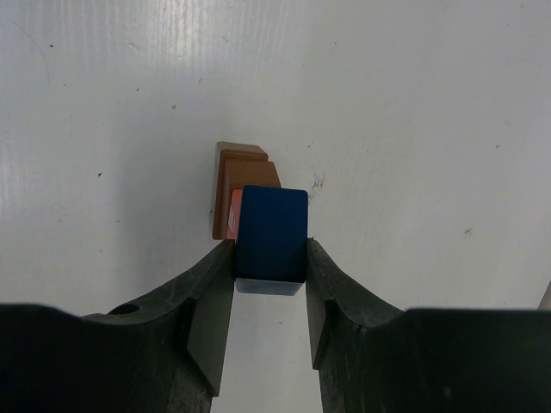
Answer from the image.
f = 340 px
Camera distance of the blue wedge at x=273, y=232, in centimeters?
roughly 14.2 centimeters
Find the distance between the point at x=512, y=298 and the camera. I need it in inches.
roughly 14.7 inches
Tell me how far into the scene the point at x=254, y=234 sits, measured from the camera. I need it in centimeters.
roughly 14.1 centimeters
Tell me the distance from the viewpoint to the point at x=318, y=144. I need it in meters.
roughly 0.247 meters
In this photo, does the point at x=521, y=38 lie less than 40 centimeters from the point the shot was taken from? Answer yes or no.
yes
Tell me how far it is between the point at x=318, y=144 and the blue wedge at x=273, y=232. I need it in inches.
roughly 4.8 inches
